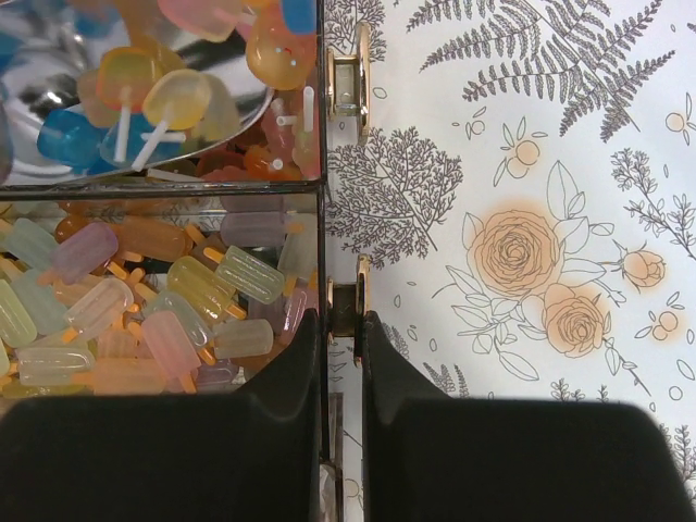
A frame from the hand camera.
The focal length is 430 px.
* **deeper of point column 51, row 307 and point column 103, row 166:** Point column 51, row 307
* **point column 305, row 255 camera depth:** 177 mm
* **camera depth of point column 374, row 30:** 184 mm
